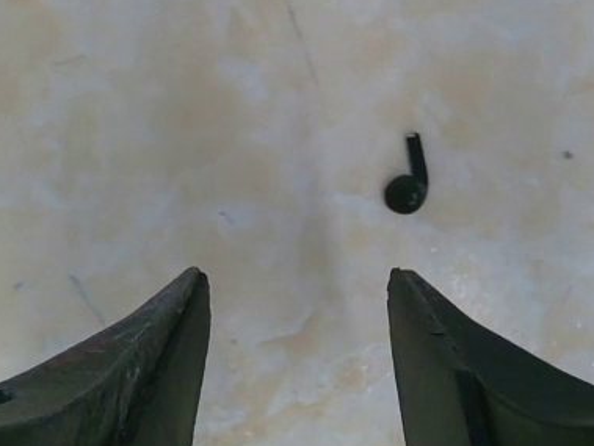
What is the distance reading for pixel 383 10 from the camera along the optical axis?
249mm

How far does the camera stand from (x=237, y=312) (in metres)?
0.249

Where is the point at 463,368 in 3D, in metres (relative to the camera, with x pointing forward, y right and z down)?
(0.086, 0.023, 0.020)

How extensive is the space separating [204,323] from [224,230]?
4.47 inches

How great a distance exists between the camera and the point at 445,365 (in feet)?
0.292

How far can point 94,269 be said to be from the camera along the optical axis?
0.253 meters

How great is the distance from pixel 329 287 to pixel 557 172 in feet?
0.336

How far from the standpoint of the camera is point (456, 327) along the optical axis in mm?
104

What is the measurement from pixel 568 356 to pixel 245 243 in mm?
136

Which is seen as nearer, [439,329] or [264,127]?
[439,329]

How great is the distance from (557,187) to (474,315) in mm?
61

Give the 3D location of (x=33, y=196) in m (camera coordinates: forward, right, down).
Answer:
(0.256, -0.108, -0.011)

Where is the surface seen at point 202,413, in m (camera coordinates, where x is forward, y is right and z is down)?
(0.249, -0.037, 0.076)

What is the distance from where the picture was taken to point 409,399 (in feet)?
0.397

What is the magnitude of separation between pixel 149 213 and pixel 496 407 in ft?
0.665

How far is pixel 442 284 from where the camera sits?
9.62 inches

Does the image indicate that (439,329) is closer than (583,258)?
Yes

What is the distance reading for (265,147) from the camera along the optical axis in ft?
0.822

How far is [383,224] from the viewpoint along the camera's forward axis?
0.247m

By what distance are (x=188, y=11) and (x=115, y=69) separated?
0.128 ft
